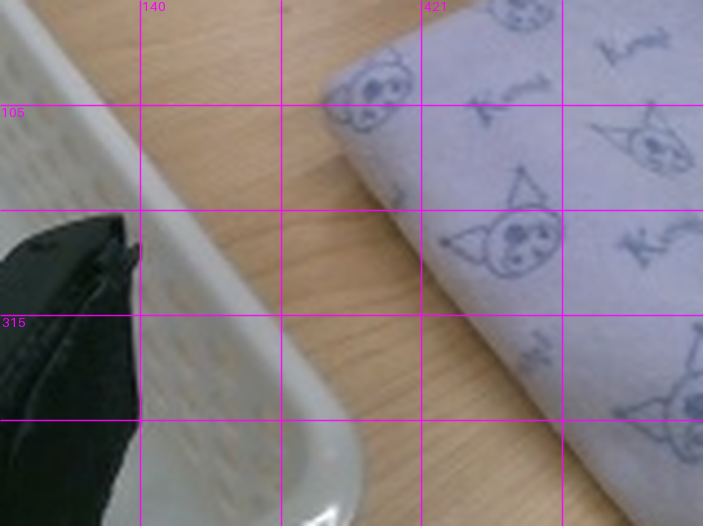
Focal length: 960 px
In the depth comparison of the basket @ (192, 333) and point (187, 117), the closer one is the basket @ (192, 333).
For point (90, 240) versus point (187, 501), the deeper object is point (187, 501).
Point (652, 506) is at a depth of 21cm.
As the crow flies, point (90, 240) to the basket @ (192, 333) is 8cm.
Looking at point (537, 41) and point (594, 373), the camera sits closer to point (594, 373).
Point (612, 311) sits 22cm from the camera.
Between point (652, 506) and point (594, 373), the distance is 3cm.
